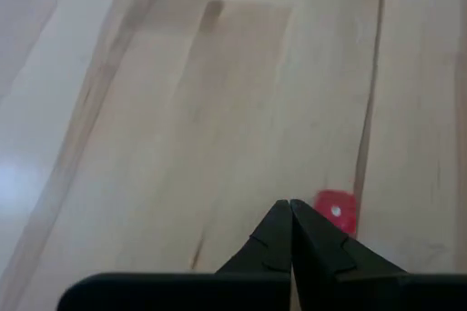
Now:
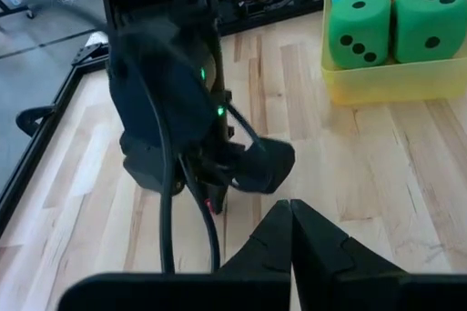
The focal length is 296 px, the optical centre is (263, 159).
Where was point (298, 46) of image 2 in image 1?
out of view
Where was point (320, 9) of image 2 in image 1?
out of view
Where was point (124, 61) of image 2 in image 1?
moved
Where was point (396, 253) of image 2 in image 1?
out of view
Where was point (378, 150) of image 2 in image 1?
out of view
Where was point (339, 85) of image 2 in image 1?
out of view
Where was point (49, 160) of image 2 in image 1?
out of view
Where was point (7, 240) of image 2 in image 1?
out of view
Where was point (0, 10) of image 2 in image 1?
out of view
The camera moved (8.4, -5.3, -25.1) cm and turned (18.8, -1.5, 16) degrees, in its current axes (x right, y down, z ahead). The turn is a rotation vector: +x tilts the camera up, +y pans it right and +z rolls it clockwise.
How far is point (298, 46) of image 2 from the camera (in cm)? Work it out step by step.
Match in image 1: out of view, so can't triangulate
Depth ≈ 51.4 cm
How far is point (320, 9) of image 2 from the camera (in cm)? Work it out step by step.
Match in image 1: out of view, so can't triangulate
Depth ≈ 56.0 cm
